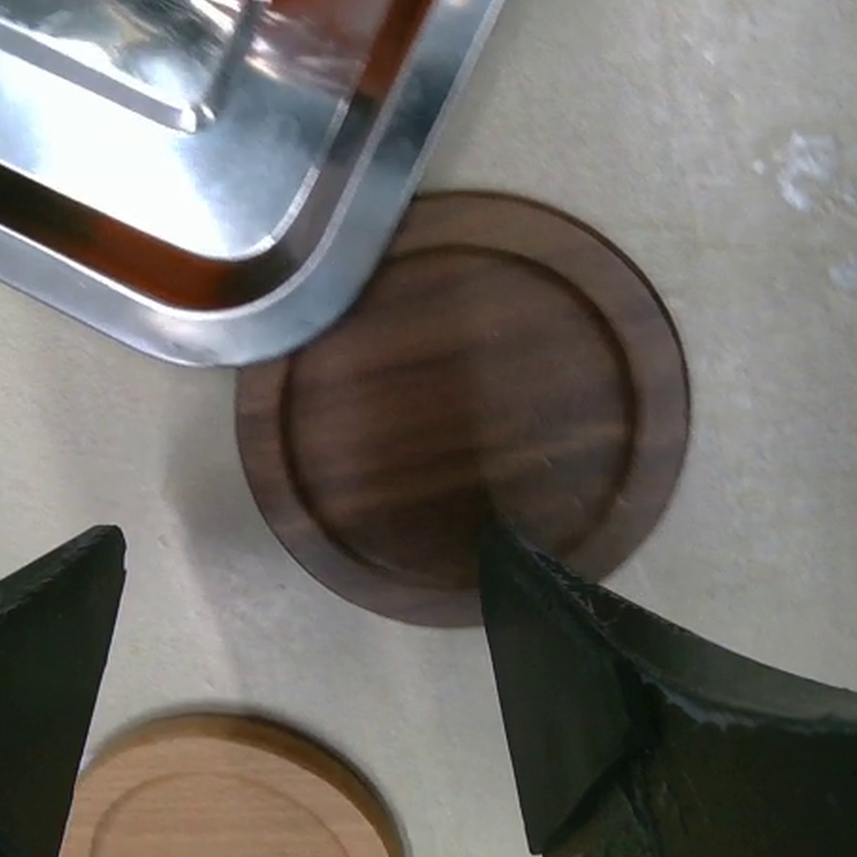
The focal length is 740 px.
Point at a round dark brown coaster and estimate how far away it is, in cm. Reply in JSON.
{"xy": [497, 380], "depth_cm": 14.6}
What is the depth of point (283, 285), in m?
0.141
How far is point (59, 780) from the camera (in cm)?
11.3
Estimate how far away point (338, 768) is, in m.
0.176
